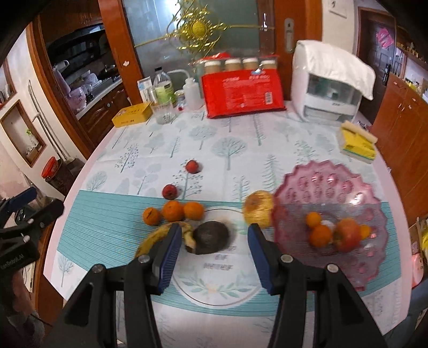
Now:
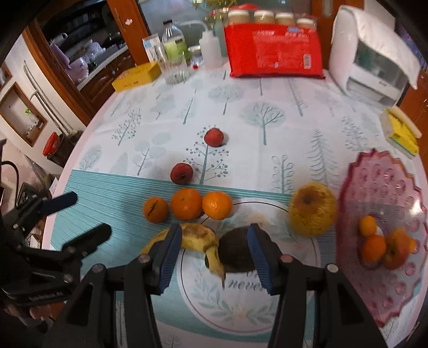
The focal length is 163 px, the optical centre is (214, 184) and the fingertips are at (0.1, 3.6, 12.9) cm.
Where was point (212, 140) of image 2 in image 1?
[191, 169]
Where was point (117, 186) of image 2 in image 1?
[120, 202]
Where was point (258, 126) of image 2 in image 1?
[224, 157]
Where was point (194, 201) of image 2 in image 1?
[178, 208]
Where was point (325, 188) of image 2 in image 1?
[266, 193]
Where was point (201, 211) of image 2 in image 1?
[182, 214]
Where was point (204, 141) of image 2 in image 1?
[185, 170]
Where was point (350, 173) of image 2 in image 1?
[285, 181]
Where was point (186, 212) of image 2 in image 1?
[172, 216]
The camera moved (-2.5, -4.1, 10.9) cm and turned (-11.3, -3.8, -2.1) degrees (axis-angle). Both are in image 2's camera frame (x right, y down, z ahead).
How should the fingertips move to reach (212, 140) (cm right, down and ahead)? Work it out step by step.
Same point in image 1: (191, 169)
Lens distortion: too large to triangulate
Depth by eye ≈ 26.4 cm
Right of the camera ≈ -0.3 cm
Down from the camera ≈ -7.3 cm
Offset = (right, down, depth) - fingertips = (-0.3, -7.3, 26.4) - (0.1, 3.6, 12.9) = (-0.4, -10.9, 13.5) cm
Would closing now pinch that exact spot? no
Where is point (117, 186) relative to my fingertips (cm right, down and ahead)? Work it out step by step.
Same point in image 1: (120, 202)
Lens distortion: too large to triangulate
Depth by eye ≈ 28.3 cm
Right of the camera ≈ -19.2 cm
Down from the camera ≈ 0.4 cm
Offset = (right, down, depth) - fingertips = (-19.2, 0.4, 28.3) - (0.1, 3.6, 12.9) = (-19.3, -3.2, 15.4) cm
Would closing now pinch that exact spot? no
